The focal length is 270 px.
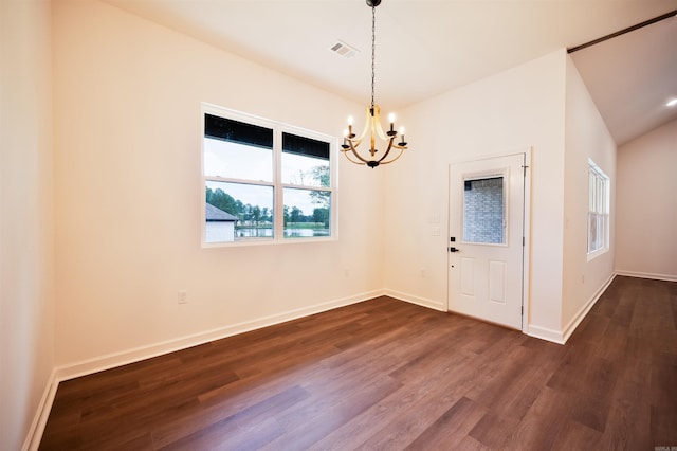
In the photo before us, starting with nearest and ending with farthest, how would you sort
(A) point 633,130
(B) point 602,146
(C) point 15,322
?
(C) point 15,322
(B) point 602,146
(A) point 633,130

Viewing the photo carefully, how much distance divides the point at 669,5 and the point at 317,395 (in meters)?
4.50

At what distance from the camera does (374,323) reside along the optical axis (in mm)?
3586

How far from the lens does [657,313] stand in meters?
3.97

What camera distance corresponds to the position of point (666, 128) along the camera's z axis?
6.20 meters

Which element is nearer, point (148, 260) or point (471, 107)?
point (148, 260)

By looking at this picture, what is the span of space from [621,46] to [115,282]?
227 inches

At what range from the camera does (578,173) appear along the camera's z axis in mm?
3518

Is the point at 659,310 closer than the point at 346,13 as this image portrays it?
No

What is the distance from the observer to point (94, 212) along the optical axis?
2393 mm

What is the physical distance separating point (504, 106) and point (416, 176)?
1485 mm

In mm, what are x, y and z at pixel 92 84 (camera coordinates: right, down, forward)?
(-2152, -1236, 2379)

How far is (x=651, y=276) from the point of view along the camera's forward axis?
21.0 ft

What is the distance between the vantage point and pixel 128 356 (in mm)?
2535

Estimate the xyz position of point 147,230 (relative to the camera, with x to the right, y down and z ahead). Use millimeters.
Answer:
(-1851, 46, 2635)

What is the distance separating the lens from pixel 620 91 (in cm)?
411

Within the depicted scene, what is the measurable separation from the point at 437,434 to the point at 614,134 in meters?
7.61

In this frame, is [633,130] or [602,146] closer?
[602,146]

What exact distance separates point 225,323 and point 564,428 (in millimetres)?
3083

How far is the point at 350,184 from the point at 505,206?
2.18 m

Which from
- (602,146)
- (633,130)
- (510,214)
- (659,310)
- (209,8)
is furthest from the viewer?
(633,130)

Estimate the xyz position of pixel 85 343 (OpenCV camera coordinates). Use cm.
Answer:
(-220, 103, 237)

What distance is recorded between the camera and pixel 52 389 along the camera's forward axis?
2.09 meters
